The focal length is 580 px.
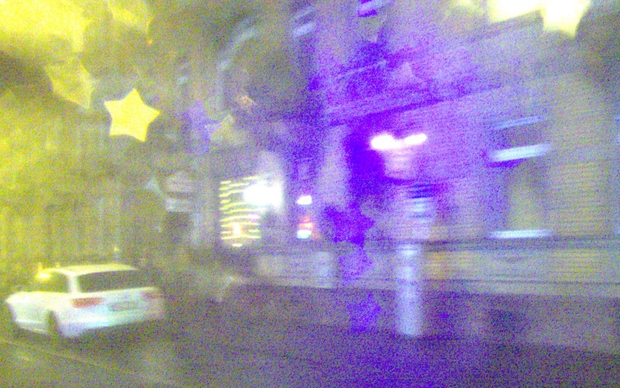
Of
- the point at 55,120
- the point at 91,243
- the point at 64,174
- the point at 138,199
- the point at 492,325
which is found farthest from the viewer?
the point at 55,120

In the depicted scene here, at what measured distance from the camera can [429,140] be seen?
35.1ft

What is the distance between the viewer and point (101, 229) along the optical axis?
897 inches

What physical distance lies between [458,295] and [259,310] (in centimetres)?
583

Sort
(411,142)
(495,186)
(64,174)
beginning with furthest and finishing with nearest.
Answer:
(64,174), (411,142), (495,186)

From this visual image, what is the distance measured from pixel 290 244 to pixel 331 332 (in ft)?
9.68

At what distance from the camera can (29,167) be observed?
29082 mm

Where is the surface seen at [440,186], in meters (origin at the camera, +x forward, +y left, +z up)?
(10.49, -2.40, 0.15)

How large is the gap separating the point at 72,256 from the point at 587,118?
20994 millimetres

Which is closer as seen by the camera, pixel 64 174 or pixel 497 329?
pixel 497 329

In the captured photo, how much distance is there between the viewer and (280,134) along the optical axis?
12.7 metres

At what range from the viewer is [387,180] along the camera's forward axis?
12.3 m

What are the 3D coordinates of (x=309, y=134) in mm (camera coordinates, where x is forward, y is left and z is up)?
(13124, -28, 1257)

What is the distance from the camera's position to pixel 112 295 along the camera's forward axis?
11025 mm

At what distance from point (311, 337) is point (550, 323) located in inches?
181

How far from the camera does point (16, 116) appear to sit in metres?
30.4

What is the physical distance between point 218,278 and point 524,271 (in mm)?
9339

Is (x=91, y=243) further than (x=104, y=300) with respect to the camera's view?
Yes

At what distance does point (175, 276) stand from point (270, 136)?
6487 mm

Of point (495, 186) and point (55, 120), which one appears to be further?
point (55, 120)

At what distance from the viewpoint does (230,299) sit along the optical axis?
1520cm

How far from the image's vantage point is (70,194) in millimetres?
23032

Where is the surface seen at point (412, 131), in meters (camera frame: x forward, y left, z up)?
(10.67, -1.90, 1.13)
